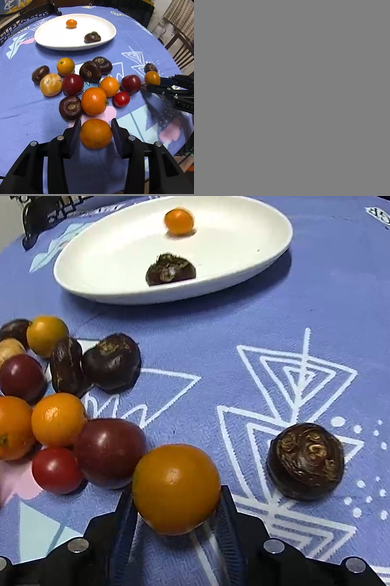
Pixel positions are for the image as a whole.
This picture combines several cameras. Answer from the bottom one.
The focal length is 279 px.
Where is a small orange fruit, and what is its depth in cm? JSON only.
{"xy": [179, 222], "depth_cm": 25.7}
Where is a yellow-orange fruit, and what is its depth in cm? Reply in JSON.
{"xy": [176, 489], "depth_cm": 9.9}
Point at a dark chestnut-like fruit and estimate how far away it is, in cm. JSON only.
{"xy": [170, 269], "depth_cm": 19.6}
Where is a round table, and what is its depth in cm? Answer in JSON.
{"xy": [379, 332], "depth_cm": 16.9}
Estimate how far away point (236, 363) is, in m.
0.181
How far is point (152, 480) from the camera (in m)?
0.101
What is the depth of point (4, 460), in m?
0.165
